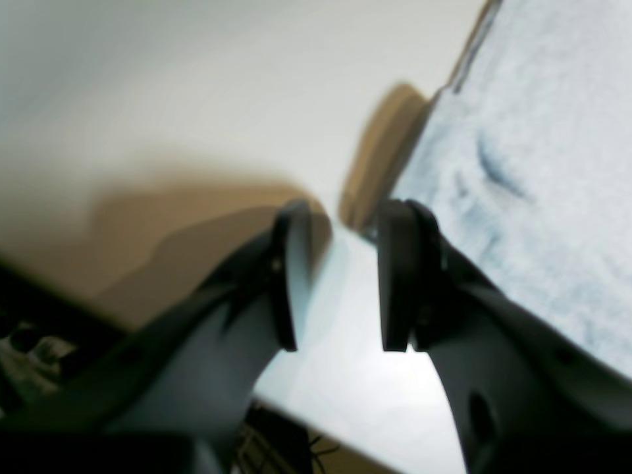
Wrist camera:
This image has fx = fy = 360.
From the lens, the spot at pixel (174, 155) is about 11.9 cm away.
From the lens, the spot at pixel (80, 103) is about 11.0 cm away.
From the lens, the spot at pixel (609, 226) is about 22.2 cm away.
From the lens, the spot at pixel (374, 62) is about 15.8 cm away.
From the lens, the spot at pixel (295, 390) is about 12.5 cm away.
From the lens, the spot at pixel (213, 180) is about 12.3 cm away.
